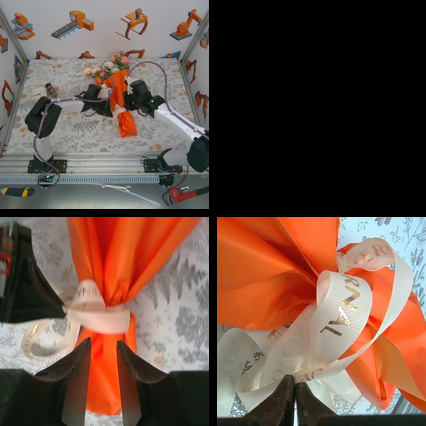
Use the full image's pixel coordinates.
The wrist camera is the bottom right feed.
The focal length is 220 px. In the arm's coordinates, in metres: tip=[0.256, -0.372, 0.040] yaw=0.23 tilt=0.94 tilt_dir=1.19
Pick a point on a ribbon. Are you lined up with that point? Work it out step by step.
Ribbon: at (340, 313)
Going straight down, the gripper lands at: (272, 372)
Error right in the picture ~ -0.012 m, after correcting for the viewing angle (in raw pixels, the point is right of the landing spot)
Error up in the picture ~ 0.043 m
Picture right, in the arm's axes = (cos(yaw), sin(yaw)) = (cos(0.23), sin(0.23)) = (0.974, 0.228)
Picture up, in the arm's axes = (-sin(yaw), cos(yaw)) = (-0.228, 0.974)
Move = error right * picture right + error up * picture up = -0.012 * (0.974, 0.228) + 0.043 * (-0.228, 0.974) = (-0.021, 0.039) m
Target = tip + move = (0.256, -0.372) + (-0.021, 0.039) = (0.235, -0.333) m
Distance to move = sqrt((-0.021)**2 + 0.039**2) = 0.044 m
Lined up (within 0.02 m)? 0.044 >= 0.02, so no
